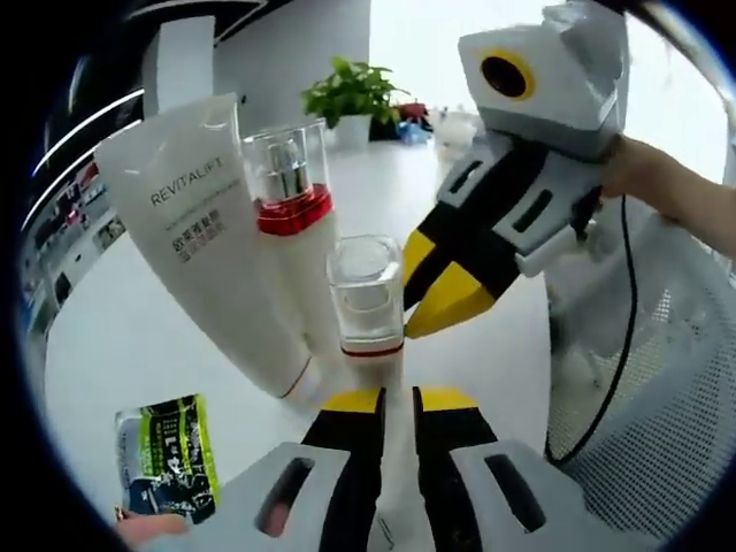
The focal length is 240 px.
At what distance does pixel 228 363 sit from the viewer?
173 millimetres

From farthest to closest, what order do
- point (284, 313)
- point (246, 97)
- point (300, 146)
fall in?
point (246, 97) → point (284, 313) → point (300, 146)

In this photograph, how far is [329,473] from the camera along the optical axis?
0.153 feet

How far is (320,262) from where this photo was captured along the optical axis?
12.0 cm

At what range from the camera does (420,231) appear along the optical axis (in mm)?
133

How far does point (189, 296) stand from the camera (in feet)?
0.210

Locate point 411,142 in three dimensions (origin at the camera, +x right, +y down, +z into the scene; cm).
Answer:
(7.7, -55.9, 85.7)

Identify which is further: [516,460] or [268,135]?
[268,135]

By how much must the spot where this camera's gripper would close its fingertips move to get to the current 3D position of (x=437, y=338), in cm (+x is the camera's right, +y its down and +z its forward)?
(4.1, -0.2, 7.7)

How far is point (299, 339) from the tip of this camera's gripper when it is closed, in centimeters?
5.7

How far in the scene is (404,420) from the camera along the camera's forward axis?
0.150 meters

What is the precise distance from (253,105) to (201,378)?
10.422 feet

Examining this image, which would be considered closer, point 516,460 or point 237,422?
point 516,460

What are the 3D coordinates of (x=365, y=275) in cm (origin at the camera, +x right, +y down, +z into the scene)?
(-0.9, -0.2, 8.1)

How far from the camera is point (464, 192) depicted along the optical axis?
0.122 metres

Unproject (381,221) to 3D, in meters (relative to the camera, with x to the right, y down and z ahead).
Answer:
(-0.016, -0.089, 0.350)

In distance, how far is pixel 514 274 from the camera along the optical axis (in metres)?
0.097

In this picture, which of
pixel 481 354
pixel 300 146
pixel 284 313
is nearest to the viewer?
pixel 300 146

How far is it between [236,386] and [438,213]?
0.202 metres

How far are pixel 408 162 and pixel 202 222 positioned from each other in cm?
63.4

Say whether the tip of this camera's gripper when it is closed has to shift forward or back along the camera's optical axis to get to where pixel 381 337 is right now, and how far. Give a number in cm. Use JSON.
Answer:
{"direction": "back", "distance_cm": 3.0}

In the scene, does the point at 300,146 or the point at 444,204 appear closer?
the point at 300,146

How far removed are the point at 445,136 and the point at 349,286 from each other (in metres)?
0.717

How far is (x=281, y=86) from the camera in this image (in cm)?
181.7

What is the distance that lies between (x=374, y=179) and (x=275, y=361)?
1.530 ft

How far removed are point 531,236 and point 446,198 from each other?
5.5 centimetres

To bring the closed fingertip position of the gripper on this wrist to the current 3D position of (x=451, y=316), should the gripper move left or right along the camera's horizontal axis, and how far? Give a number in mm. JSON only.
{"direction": "right", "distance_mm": 29}
